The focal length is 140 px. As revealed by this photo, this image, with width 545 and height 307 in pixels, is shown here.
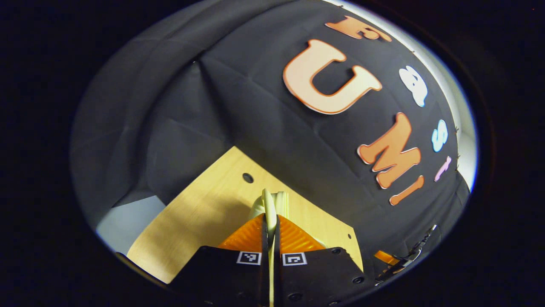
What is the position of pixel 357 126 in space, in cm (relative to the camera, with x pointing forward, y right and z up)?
(46.9, 35.1, 13.6)

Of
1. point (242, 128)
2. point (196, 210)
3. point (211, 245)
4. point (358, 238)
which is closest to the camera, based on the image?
point (211, 245)

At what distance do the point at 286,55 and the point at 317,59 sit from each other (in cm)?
12.2

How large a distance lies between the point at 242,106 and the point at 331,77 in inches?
15.40

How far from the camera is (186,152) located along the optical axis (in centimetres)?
62.2

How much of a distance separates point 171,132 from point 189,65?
0.382 m

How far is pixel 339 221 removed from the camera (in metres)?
0.790

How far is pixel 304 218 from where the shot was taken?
61.3 cm

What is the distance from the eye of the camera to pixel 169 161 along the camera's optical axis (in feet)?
2.005

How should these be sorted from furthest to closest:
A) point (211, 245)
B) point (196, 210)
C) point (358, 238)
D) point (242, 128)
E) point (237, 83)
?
point (358, 238), point (242, 128), point (237, 83), point (196, 210), point (211, 245)

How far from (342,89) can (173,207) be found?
695 millimetres

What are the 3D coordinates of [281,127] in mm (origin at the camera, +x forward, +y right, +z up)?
(560, 38, 137)

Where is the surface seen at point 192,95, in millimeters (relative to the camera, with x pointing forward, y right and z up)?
(482, -359, 310)

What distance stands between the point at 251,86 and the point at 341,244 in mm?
1057

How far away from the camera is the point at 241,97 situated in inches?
20.43

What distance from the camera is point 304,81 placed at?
1.425ft

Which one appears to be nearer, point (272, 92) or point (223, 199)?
point (223, 199)

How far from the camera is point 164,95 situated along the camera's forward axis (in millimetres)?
400

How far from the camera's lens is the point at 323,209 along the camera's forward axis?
2.493ft

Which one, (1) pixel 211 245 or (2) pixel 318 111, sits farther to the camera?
(2) pixel 318 111

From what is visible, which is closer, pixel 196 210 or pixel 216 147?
pixel 196 210

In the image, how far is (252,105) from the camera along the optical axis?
533 mm

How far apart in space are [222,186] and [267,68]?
54.1 centimetres
